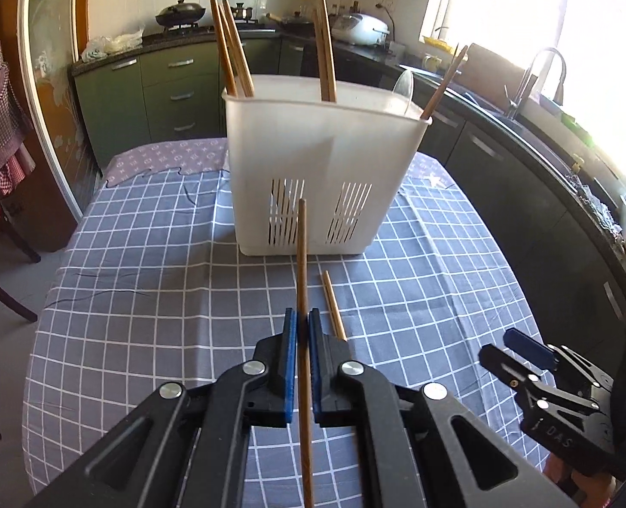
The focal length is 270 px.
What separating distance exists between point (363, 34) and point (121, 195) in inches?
58.52

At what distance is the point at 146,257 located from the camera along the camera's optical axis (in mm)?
232

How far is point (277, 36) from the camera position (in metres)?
1.204

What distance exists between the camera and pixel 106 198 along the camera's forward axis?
273 mm

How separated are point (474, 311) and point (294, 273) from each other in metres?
0.207

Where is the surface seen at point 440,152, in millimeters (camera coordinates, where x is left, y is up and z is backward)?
(-430, 337, -769)

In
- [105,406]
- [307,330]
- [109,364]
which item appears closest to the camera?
[307,330]

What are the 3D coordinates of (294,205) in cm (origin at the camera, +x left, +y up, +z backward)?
(1.4, 3.8, -20.5)

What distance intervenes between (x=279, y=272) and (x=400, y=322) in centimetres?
12.4

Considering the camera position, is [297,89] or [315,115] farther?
[297,89]

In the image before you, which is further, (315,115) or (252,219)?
(252,219)

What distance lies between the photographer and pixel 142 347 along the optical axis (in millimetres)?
178

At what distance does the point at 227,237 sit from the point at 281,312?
10.0cm

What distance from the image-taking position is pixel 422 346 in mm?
223

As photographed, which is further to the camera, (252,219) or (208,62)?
(208,62)

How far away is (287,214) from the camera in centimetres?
21.3

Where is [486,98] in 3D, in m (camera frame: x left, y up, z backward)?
(-0.807, 0.711, -0.862)

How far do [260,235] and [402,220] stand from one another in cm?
18.9

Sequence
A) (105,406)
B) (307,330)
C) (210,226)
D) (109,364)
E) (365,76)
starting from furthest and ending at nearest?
(365,76), (210,226), (109,364), (105,406), (307,330)

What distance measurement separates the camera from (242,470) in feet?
0.148

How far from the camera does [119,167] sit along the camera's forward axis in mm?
314

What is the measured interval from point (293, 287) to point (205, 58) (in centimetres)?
156.2

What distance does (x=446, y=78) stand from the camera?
133 millimetres
